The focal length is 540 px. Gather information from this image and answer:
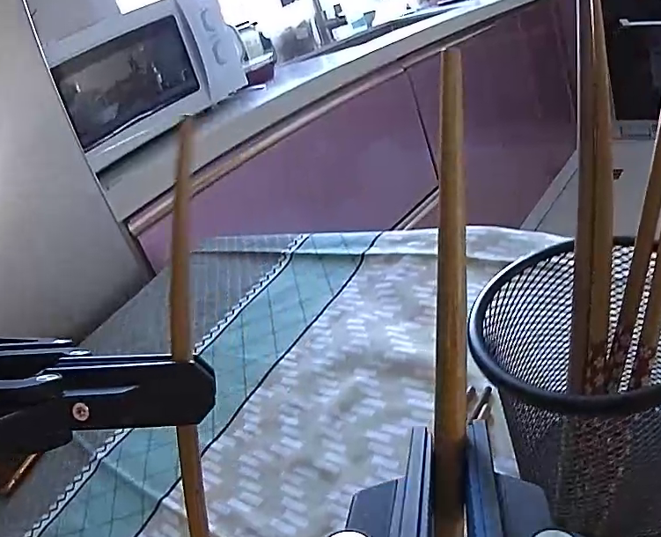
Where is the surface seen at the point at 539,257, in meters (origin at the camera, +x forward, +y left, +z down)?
(0.190, -0.077, -0.005)

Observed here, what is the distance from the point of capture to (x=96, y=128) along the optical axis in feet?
2.800

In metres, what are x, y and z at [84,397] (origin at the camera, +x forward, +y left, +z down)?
(0.133, 0.068, 0.033)

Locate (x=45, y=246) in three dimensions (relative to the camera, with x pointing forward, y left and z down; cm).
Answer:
(53.7, 31.7, -2.9)

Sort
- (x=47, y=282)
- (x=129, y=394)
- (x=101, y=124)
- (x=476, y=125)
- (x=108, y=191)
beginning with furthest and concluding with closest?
(x=476, y=125) > (x=101, y=124) > (x=108, y=191) > (x=47, y=282) > (x=129, y=394)

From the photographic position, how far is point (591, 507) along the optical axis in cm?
15.4

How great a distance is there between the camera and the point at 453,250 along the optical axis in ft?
0.390

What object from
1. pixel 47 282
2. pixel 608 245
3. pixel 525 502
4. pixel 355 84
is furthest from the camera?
pixel 355 84

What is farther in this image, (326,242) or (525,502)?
(326,242)

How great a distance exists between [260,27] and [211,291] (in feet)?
4.088

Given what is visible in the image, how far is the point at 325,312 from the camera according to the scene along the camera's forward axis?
1.291 ft

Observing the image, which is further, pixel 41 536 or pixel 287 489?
pixel 41 536

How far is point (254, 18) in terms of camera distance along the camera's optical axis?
1.575 meters

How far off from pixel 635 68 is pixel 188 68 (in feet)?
6.125

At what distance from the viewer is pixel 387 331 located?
0.341m

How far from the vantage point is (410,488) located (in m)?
0.091

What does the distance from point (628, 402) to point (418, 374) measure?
0.602 ft

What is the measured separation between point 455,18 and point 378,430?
4.117 feet

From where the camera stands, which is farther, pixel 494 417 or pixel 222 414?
pixel 222 414

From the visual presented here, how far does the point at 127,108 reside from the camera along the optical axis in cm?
88.9

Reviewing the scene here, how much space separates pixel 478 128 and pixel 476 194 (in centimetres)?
18.0

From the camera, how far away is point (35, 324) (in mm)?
531

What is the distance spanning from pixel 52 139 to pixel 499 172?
1.250 meters
